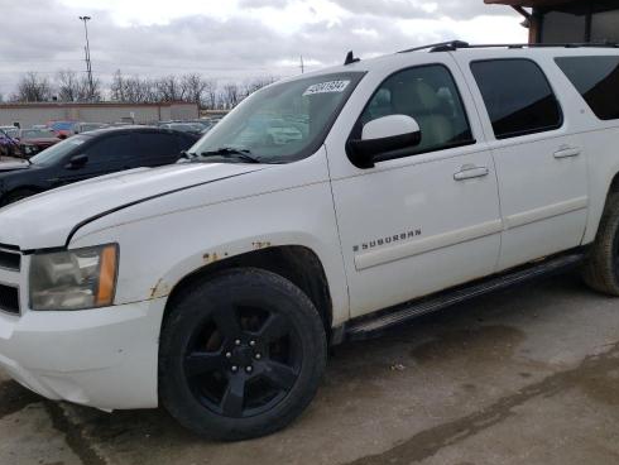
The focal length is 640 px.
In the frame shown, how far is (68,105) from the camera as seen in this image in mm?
61094

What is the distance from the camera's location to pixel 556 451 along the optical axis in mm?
2841

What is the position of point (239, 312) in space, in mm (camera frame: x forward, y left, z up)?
(3040, 335, -384)

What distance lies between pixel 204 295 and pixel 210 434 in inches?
27.1

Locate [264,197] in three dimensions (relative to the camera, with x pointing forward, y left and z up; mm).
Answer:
(3050, 213, 165)

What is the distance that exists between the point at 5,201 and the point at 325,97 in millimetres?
7053

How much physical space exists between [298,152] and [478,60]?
1510 millimetres

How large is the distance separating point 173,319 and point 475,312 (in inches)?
108

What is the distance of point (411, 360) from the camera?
13.1 feet

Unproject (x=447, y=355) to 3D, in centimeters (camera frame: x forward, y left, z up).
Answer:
(404, -89, -79)

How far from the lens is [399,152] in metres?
3.49

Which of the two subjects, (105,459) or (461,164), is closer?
(105,459)

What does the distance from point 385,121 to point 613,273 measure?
2653 millimetres

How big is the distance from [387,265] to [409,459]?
102 centimetres

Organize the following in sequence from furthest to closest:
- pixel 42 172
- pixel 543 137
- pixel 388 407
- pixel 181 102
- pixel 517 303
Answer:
1. pixel 181 102
2. pixel 42 172
3. pixel 517 303
4. pixel 543 137
5. pixel 388 407

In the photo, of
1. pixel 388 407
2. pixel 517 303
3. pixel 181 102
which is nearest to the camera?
pixel 388 407

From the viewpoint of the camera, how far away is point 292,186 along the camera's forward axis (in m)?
3.13

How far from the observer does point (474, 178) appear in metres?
3.73

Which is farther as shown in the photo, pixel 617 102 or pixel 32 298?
pixel 617 102

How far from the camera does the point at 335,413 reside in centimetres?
335

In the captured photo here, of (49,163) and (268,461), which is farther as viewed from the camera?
(49,163)

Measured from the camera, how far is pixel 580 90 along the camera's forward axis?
179 inches

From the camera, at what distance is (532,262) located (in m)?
4.34
